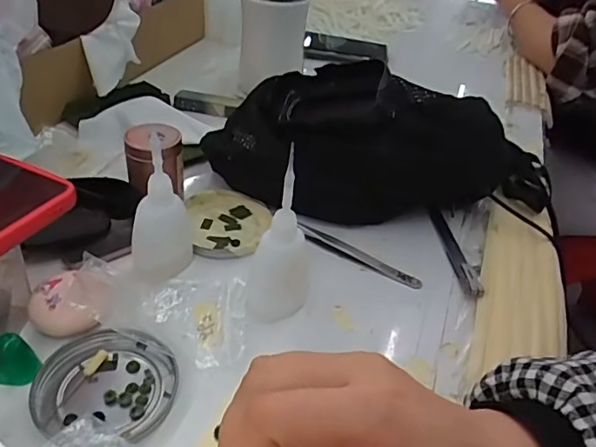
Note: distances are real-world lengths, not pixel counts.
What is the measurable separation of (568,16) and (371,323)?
1.995 ft

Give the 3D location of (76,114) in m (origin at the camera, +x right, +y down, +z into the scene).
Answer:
(-0.231, -0.114, 0.558)

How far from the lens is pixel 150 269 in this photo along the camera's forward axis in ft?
1.265

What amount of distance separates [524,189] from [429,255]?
129 millimetres

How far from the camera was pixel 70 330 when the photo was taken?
0.336m

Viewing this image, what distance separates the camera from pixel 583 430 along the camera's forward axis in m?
0.230

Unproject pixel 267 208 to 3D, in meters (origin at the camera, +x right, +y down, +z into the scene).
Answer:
(-0.026, -0.013, 0.459)

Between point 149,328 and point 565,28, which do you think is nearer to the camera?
point 149,328

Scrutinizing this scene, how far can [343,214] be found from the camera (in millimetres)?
465

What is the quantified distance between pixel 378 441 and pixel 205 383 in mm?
167

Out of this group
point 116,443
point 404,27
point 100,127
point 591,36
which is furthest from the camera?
point 404,27

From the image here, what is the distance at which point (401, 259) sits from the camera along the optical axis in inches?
16.95

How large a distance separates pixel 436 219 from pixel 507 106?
304mm

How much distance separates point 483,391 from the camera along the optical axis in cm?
27.7

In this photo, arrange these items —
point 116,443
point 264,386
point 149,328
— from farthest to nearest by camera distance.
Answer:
point 149,328
point 116,443
point 264,386

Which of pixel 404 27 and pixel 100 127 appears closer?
pixel 100 127

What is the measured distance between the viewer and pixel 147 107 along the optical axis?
1.837ft

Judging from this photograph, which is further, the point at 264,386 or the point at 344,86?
the point at 344,86

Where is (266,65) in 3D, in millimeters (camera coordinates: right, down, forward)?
(-40, -200, 676)

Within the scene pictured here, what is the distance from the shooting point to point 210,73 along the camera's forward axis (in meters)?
0.731

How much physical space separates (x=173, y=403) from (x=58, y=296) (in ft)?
0.338

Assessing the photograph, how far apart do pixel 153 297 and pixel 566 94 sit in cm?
65.1

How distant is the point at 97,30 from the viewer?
0.545m
